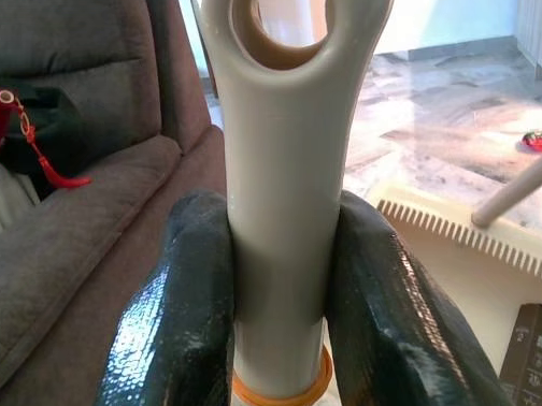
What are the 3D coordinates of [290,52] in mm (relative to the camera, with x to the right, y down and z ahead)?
(3, -25, 73)

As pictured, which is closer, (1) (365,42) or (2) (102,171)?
(1) (365,42)

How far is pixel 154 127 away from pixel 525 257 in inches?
30.48

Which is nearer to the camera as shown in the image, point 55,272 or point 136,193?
point 55,272

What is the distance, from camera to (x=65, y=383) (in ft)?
2.168

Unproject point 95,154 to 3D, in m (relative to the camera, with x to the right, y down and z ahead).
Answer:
(-0.380, -0.106, 0.920)

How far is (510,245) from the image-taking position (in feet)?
1.426

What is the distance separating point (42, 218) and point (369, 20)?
812 mm

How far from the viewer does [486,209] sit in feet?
1.387

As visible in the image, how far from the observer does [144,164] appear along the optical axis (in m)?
0.890

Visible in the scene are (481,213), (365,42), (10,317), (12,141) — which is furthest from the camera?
(12,141)

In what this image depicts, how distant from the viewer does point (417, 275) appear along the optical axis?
7.1 centimetres

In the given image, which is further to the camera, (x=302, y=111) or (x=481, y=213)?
(x=481, y=213)

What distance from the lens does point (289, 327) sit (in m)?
0.090

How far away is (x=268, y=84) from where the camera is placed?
0.208 ft

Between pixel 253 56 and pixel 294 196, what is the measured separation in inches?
0.91

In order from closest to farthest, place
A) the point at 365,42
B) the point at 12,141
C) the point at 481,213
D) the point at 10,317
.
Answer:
the point at 365,42
the point at 481,213
the point at 10,317
the point at 12,141

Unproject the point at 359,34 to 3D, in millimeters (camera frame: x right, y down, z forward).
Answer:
(13, -24, 63)

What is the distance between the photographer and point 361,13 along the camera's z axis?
6.1 cm

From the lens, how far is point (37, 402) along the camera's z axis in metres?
0.609

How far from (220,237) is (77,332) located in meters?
0.705

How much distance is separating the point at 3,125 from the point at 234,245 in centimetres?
79.3
